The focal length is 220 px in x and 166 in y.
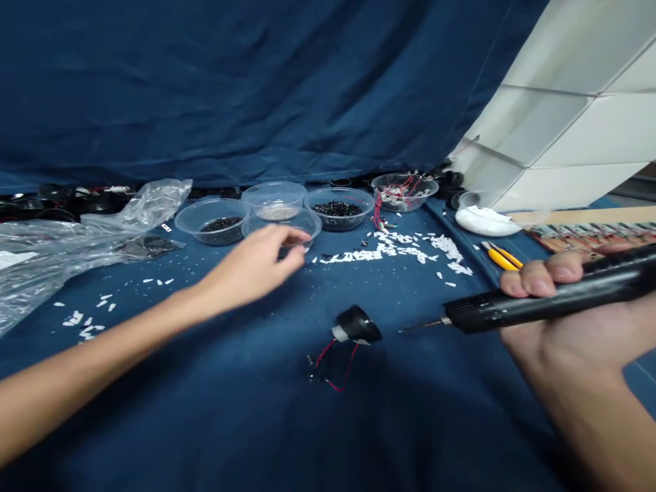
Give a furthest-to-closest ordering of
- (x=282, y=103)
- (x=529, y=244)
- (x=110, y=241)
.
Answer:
(x=529, y=244)
(x=282, y=103)
(x=110, y=241)

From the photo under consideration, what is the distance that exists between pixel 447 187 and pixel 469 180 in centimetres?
5.0

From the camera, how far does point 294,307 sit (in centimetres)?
31.5

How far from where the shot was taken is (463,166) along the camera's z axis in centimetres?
56.5

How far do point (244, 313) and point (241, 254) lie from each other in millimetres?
158

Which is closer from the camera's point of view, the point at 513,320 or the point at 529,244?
the point at 513,320

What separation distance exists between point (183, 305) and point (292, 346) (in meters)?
0.16

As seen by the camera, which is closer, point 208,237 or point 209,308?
point 209,308

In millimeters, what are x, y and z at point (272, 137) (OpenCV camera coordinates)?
(-119, -305, 445)

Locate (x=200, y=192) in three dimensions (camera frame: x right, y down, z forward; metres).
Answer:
(-0.345, -0.192, 0.551)

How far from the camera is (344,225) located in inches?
17.00

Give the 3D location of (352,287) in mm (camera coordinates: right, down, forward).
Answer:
(38, 87, 348)

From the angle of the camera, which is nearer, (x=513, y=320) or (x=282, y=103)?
(x=513, y=320)

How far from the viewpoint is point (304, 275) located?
35.9 cm

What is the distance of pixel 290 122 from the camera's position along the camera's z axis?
42.0cm

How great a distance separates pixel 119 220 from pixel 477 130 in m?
0.79

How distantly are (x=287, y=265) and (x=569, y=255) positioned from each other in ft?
0.74

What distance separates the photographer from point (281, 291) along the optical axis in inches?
13.05

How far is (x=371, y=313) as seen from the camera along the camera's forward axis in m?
0.31

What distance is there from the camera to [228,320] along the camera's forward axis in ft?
0.97

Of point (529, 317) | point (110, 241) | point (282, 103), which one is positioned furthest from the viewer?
point (282, 103)

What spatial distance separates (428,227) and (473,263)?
12.9cm

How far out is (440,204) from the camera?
52.4 cm
